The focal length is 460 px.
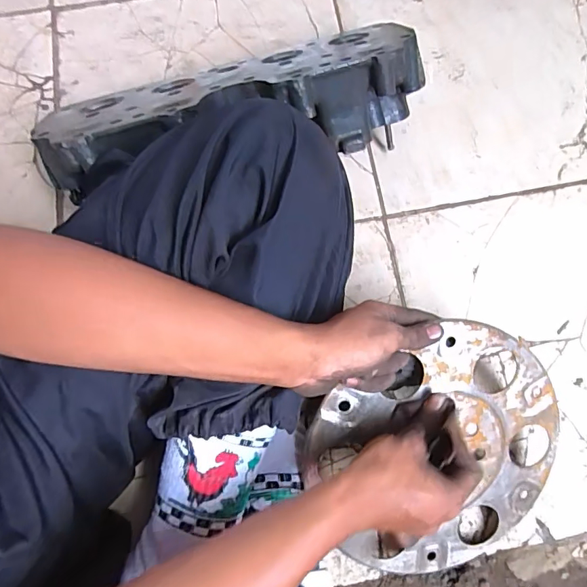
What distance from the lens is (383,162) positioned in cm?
58.1

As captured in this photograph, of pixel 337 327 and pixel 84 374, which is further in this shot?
pixel 84 374

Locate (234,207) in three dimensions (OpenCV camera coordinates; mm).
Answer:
(-43, -66, 355)

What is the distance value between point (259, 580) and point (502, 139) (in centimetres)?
56.4

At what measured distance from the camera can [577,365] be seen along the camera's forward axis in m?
0.513

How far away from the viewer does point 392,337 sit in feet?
1.216

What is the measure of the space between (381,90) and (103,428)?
0.415 meters

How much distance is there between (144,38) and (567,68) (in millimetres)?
601

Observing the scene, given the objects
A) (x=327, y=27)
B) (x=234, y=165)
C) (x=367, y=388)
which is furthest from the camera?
(x=327, y=27)

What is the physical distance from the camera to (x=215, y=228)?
1.169 ft

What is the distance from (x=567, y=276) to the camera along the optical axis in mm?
535

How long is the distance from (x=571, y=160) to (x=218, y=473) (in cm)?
57.0

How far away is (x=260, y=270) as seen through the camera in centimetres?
36.3

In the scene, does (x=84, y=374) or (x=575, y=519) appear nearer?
(x=84, y=374)

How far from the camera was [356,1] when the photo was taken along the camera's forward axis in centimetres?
64.5

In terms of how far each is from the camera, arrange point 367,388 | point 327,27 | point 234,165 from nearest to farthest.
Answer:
point 234,165 → point 367,388 → point 327,27

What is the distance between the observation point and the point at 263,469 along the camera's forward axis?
17.46 inches

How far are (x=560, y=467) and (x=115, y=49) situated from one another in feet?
2.587

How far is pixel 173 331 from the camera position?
0.338 metres

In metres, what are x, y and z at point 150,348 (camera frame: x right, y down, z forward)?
(-0.098, 0.038, 0.336)

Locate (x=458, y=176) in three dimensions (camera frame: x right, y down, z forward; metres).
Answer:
(0.221, -0.156, 0.578)

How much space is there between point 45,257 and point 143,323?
0.250 feet

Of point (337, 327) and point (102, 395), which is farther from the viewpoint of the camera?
point (102, 395)
